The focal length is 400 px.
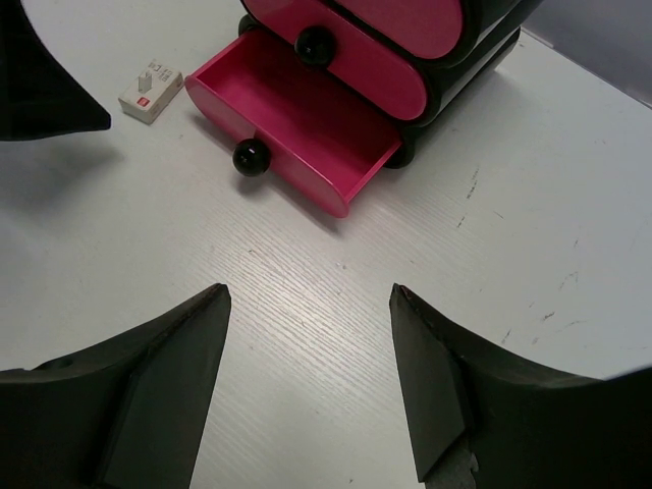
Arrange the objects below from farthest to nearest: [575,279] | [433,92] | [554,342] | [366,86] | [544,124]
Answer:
1. [544,124]
2. [575,279]
3. [554,342]
4. [366,86]
5. [433,92]

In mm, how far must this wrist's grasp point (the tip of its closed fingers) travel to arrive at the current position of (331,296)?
172

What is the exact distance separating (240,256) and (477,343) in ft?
0.837

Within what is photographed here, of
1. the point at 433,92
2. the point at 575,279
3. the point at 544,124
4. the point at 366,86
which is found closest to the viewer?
the point at 433,92

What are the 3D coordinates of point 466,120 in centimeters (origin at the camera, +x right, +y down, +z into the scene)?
(14.0, -13.1, 39.9)

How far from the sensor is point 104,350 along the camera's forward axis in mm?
85

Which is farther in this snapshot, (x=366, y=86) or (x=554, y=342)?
(x=554, y=342)

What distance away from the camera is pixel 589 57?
0.466m

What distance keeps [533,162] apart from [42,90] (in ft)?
1.354

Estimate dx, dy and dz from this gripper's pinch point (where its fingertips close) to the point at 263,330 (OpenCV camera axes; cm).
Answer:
(-4.2, 4.4, 15.5)

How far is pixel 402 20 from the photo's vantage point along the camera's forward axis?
0.239 metres

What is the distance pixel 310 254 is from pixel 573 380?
0.271 meters

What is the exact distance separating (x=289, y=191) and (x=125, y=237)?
0.458 feet

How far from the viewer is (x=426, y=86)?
0.266 metres

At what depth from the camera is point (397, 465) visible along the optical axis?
0.280 meters

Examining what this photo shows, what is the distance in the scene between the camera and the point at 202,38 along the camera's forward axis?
401 millimetres

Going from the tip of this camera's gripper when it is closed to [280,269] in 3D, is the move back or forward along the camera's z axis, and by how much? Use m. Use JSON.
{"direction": "forward", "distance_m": 0.174}

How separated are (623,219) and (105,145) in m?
0.483

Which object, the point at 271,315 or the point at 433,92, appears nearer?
the point at 433,92

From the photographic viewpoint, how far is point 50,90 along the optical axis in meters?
0.265

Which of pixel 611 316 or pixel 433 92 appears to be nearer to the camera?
pixel 433 92

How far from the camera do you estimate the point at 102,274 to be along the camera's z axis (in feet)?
1.007

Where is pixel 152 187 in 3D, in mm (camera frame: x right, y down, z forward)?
(-148, -53, 337)

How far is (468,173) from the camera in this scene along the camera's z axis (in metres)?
0.377

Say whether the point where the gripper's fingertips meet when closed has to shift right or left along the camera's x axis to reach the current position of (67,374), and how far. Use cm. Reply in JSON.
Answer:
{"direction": "left", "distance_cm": 3.8}

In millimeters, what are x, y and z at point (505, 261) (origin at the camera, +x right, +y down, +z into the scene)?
(157, 9, 348)

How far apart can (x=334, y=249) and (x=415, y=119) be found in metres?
0.119
